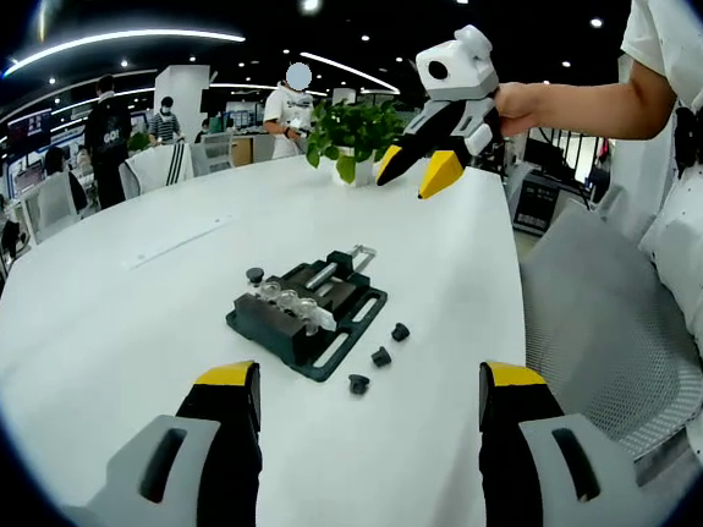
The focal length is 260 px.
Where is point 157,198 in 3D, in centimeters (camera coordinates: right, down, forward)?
(-67.6, -21.5, 69.3)

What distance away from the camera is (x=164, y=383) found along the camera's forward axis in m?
0.188

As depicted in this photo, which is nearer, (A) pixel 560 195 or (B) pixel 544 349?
(B) pixel 544 349

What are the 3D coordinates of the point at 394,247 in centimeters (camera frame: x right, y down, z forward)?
(7.7, -2.9, 46.2)

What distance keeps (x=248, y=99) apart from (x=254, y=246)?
605.8 cm

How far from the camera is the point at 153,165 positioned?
2.519 ft

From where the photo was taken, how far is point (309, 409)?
7.65 inches

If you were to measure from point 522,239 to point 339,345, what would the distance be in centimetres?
284.5

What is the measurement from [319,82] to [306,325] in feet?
20.666

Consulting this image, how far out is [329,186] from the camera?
0.813 metres

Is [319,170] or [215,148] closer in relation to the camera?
[319,170]

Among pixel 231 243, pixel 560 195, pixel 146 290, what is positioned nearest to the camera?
pixel 146 290

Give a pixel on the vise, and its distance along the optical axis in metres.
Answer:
(308, 307), 0.230 metres

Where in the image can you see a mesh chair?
(613,325)

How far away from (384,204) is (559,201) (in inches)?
109.32

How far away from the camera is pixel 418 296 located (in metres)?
0.340

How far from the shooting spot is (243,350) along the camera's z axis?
0.243 metres

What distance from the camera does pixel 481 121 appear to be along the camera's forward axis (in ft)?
0.660

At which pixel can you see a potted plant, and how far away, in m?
[353,136], 0.705 m

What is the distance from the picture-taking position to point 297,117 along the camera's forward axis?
4.502 ft
